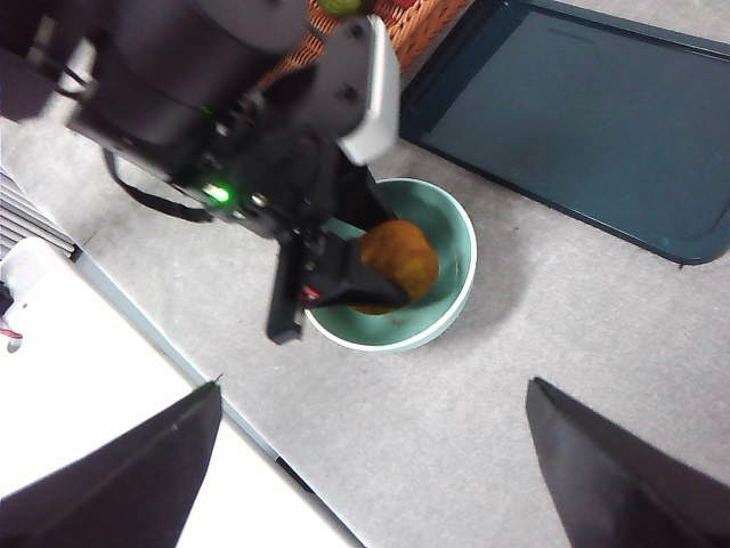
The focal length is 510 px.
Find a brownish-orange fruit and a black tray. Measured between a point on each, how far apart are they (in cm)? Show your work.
Brownish-orange fruit: at (399, 251), depth ≈ 30.8 cm
Black tray: at (594, 113), depth ≈ 37.7 cm
Difference in the image plane ≈ 17.8 cm
Depth difference = 37.7 − 30.8 = 6.9 cm
Distance = √(difference in the image plane² + depth difference²) = √(17.8² + 6.9²) = 19.1 cm
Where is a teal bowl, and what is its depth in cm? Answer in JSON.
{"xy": [419, 202], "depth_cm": 34.4}
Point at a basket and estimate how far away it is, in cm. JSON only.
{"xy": [414, 25], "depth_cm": 39.4}
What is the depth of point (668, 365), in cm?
30.1
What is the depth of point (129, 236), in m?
0.491
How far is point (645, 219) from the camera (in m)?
0.335
